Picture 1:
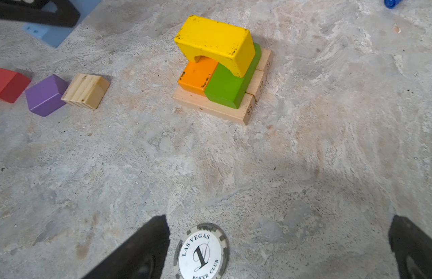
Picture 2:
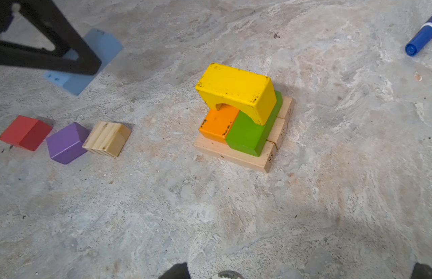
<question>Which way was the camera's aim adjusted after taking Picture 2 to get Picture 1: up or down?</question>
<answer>down</answer>
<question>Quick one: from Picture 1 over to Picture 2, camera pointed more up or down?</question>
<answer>up</answer>
